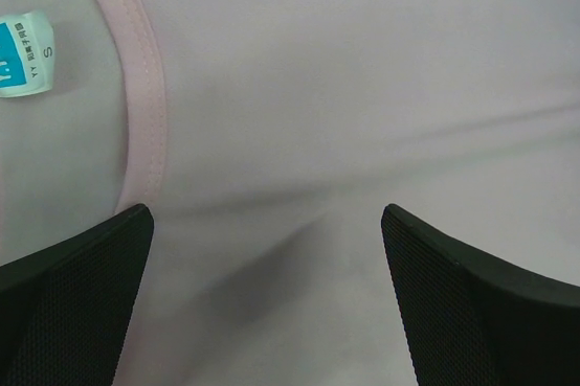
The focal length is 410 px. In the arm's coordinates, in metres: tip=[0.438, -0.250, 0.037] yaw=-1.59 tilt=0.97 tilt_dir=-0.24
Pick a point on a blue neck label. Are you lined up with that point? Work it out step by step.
Blue neck label: pixel (12, 54)
Spot straight below the gripper: (252, 210)
Gap right in the picture ≈ -0.083 m
Gap up in the picture ≈ 0.053 m
Picture right, in the arm's axes = (cos(yaw), sin(yaw)) = (cos(-1.59), sin(-1.59)) = (-0.019, -1.000)
Picture up, in the arm's axes = (-sin(yaw), cos(yaw)) = (1.000, -0.019)
Move = gap right × picture right + gap up × picture up = -0.083 × (-0.019, -1.000) + 0.053 × (1.000, -0.019) = (0.055, 0.082) m
New position = tip + move = (0.438, -0.250) + (0.055, 0.082) = (0.493, -0.168) m
Length of the move = √(0.055² + 0.082²) = 0.099 m
Lined up (within 0.02 m)? 0.099 ≥ 0.02, so no
